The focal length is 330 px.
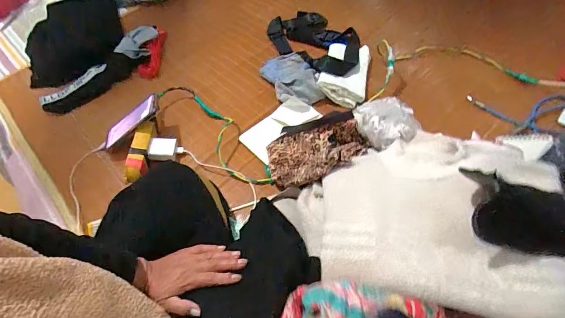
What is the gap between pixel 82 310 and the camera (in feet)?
0.881

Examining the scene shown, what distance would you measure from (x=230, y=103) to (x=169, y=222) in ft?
1.108

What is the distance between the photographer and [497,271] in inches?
16.60

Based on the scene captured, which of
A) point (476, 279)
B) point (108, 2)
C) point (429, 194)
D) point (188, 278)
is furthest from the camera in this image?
point (108, 2)

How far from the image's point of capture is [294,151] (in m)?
0.701

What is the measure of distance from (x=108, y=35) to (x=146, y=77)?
19.76 inches

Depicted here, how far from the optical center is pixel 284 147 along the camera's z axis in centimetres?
71.0

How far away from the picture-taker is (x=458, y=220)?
1.485ft

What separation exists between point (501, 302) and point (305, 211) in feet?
0.964

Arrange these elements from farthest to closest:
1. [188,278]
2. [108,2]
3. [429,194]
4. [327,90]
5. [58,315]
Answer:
1. [108,2]
2. [327,90]
3. [188,278]
4. [429,194]
5. [58,315]

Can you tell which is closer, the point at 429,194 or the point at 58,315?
the point at 58,315

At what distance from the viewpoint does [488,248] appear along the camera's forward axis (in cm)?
43.4

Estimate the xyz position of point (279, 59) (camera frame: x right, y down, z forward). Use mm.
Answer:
(-8, -266, 890)

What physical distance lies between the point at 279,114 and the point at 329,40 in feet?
1.020

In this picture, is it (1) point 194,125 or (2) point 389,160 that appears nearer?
(2) point 389,160

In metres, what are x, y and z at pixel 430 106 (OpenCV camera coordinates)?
(0.362, -0.129, 0.814)

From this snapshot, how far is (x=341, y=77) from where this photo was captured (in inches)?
33.60

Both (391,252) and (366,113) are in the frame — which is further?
(366,113)

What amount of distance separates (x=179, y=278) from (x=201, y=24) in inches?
38.91

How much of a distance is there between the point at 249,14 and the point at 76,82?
0.603 meters

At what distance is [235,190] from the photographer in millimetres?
722

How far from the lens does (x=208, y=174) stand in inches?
29.14

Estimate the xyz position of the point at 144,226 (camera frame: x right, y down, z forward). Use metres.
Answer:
(-0.320, 0.157, 0.772)
